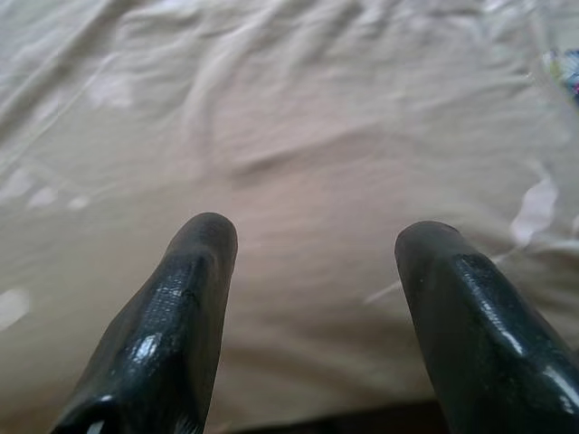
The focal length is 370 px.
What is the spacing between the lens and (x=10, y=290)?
0.643 feet

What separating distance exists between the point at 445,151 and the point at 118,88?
0.231 metres

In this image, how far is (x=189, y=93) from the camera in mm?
257

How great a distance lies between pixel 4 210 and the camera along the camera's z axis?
215mm

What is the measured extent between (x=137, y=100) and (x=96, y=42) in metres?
0.067

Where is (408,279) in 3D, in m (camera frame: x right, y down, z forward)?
(0.032, 0.017, 0.097)

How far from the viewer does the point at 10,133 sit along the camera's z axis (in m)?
0.237

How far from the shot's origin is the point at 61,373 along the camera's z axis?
0.185 m

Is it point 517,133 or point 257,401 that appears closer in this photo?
point 257,401

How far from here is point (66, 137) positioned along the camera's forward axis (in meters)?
0.238

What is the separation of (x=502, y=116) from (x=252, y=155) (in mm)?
180

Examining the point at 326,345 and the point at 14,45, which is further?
the point at 14,45

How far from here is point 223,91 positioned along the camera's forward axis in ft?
0.851

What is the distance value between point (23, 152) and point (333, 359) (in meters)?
0.230

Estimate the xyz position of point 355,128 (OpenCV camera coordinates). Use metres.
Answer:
(0.045, -0.060, 0.250)

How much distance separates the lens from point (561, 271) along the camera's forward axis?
0.709 feet

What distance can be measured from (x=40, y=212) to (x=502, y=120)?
1.014ft

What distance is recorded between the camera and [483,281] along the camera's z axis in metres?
0.066

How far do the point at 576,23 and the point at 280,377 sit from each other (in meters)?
0.370

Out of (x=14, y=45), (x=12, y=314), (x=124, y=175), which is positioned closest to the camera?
(x=12, y=314)

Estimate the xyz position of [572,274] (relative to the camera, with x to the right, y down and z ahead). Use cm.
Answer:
(17.0, 3.5, 21.6)

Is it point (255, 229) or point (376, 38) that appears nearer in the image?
point (255, 229)

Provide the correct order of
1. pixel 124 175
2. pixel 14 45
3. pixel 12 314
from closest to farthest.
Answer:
pixel 12 314 → pixel 124 175 → pixel 14 45
